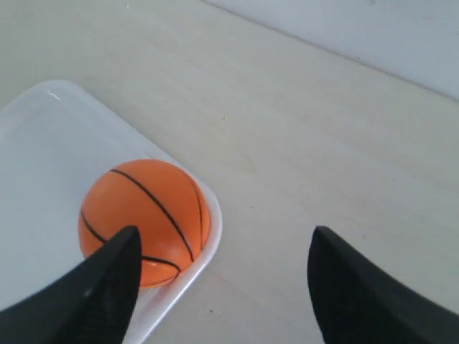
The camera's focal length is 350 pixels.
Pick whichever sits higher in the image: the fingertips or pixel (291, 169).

Pixel (291, 169) is higher in the image.

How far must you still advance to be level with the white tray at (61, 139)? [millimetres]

About 140 mm.

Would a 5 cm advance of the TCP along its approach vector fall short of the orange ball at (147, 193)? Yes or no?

No

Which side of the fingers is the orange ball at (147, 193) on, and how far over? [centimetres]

My estimate is 3.3 cm left.

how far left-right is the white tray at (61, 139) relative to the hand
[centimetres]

Looks like 11.6 cm left.

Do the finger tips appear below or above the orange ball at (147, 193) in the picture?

In the picture, the finger tips are below the orange ball at (147, 193).

